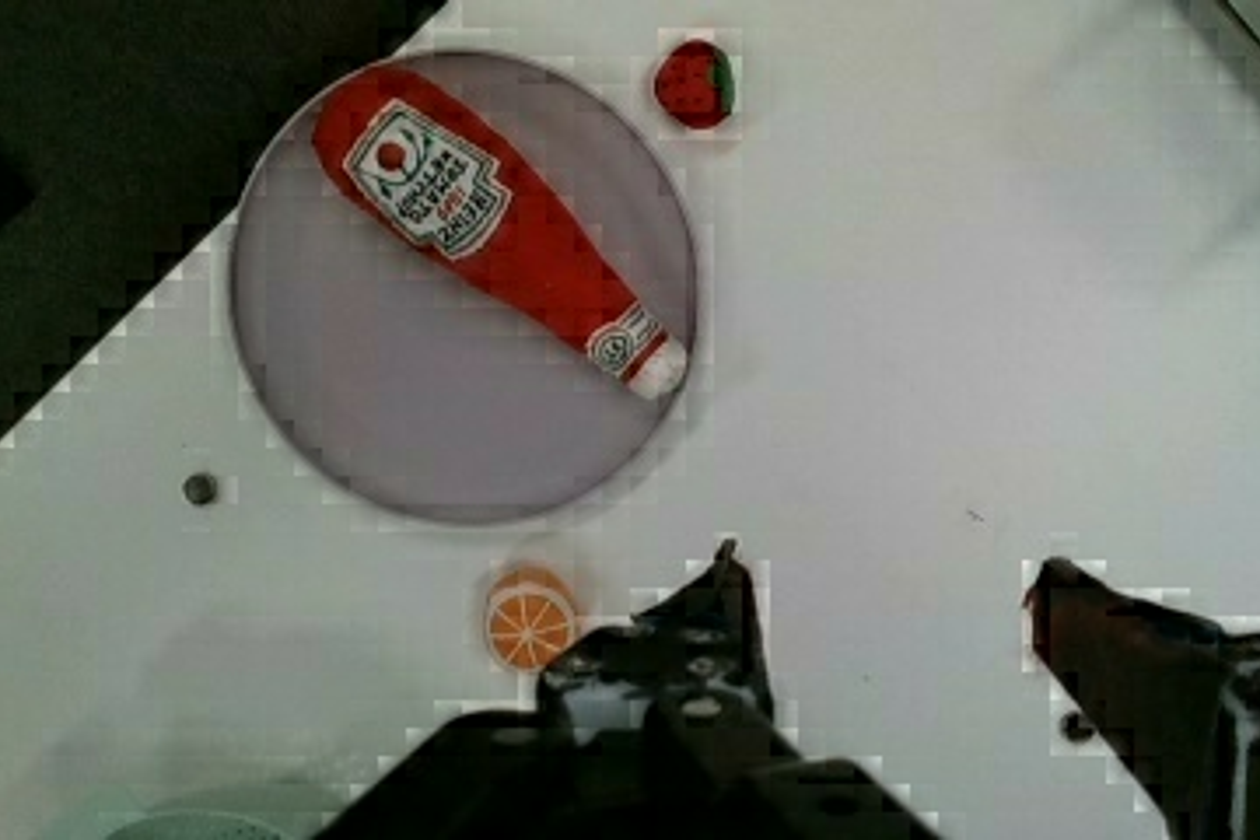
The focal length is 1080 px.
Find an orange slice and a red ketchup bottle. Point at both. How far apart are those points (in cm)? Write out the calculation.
Orange slice: pixel (530, 617), depth ≈ 49.3 cm
Red ketchup bottle: pixel (491, 218), depth ≈ 45.0 cm
Difference in the image plane ≈ 17.5 cm
Depth difference = 49.3 - 45.0 = 4.3 cm
Distance = sqrt(difference in the image plane^2 + depth difference^2) = sqrt(17.5^2 + 4.3^2) = 18.0 cm
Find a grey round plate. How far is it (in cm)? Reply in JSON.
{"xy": [453, 421], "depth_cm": 49.1}
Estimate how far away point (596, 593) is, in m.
0.489
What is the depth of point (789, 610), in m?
0.491
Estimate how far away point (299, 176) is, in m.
0.483
